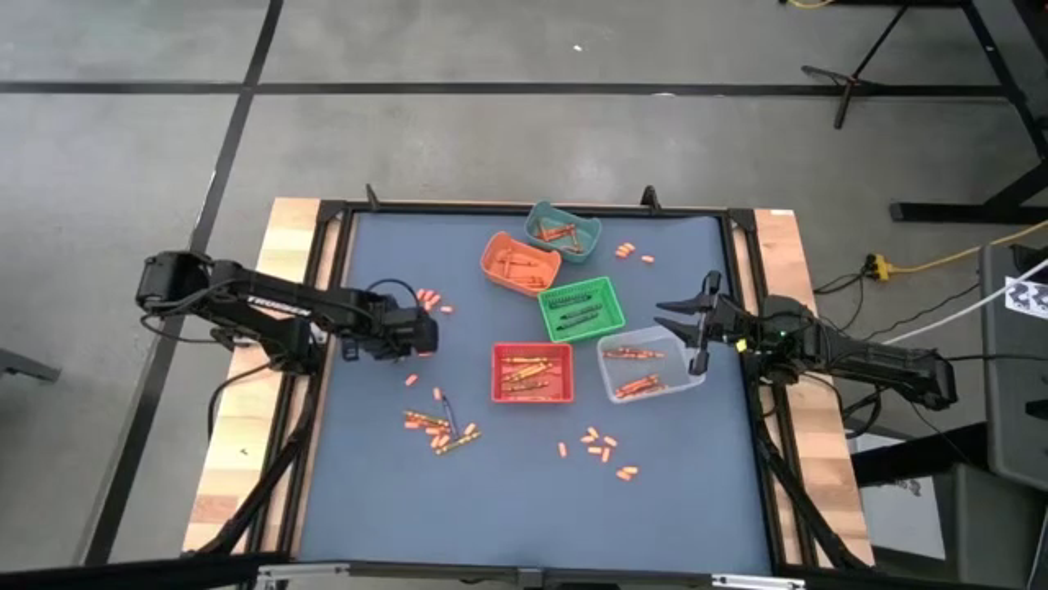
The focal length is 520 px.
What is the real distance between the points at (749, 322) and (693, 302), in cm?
9.5
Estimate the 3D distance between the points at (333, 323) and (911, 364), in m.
0.925
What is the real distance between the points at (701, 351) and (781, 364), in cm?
16.5
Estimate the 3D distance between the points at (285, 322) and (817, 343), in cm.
90.1
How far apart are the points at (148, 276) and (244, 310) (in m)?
0.151
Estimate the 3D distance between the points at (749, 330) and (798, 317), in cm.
8.8
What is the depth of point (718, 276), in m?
0.907
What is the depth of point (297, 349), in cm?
90.9
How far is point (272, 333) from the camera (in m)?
0.876
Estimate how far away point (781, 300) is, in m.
0.811
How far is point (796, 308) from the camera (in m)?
0.806
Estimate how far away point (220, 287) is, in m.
0.694
